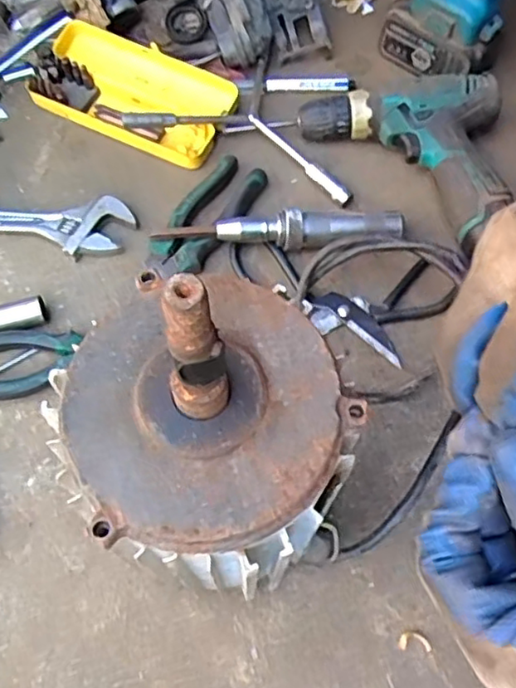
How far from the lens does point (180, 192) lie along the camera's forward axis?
608mm

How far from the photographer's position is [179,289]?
0.693 ft

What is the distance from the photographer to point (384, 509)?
48.4 cm

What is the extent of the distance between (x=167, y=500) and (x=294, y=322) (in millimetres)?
104

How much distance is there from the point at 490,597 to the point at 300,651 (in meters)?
0.240

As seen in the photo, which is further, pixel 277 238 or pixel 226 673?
pixel 277 238

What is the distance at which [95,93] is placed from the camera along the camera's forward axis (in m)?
0.636

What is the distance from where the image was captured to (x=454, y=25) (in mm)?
614

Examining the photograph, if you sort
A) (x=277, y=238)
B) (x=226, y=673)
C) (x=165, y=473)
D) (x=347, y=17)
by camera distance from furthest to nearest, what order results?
(x=347, y=17) → (x=277, y=238) → (x=226, y=673) → (x=165, y=473)

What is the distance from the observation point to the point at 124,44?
647mm

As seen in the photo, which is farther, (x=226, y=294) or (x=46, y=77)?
(x=46, y=77)

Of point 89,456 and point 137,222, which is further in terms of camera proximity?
point 137,222

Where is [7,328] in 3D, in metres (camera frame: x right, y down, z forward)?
(-0.201, -0.013, 0.515)

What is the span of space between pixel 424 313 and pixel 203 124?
281 mm

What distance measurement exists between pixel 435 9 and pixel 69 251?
0.419 metres

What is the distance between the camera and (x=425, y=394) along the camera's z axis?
0.523 m

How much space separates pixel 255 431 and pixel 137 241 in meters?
0.342

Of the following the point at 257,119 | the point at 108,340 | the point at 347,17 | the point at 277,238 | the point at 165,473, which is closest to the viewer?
the point at 165,473

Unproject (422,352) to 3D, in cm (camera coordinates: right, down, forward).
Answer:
(14.1, 0.7, 54.4)

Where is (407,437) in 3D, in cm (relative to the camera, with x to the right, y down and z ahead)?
(12.1, 7.5, 51.1)

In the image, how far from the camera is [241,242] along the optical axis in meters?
0.568

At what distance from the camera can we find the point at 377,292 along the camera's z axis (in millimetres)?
568

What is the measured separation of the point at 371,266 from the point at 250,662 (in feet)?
1.116
